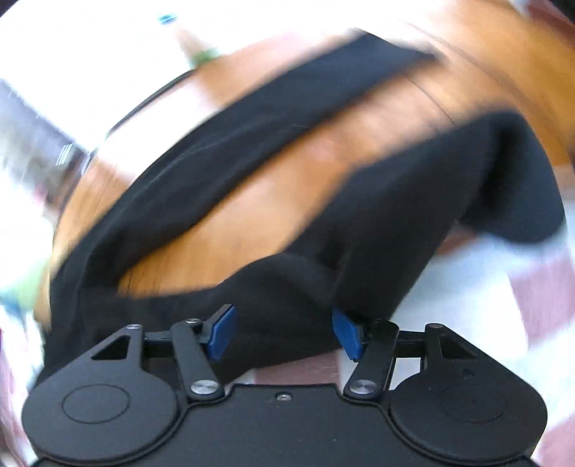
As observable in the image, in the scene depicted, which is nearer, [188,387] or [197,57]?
[188,387]

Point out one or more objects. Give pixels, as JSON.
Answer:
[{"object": "wooden floor", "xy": [272, 187]}, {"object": "striped rug", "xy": [484, 287]}, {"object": "black trousers", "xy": [377, 230]}]

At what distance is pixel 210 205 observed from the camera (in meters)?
0.298

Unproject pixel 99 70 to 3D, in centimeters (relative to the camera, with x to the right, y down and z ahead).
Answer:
(-93.5, -90.1, 88.9)

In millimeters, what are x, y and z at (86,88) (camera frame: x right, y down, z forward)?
(-1075, -872, 971)

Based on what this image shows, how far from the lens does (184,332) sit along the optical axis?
8.5cm

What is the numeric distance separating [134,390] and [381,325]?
82 mm

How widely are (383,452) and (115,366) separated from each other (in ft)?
0.223

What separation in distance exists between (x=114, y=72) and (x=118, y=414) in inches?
58.95

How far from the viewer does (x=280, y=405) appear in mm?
52

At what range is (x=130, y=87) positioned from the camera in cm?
101.7

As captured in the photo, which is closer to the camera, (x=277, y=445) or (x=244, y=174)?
(x=277, y=445)

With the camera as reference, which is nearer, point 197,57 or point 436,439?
point 436,439

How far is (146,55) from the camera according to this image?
0.868 m

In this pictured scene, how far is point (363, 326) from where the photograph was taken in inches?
3.69

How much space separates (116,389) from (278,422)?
0.130ft

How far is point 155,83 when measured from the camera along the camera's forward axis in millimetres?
1014

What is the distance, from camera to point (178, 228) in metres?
0.302
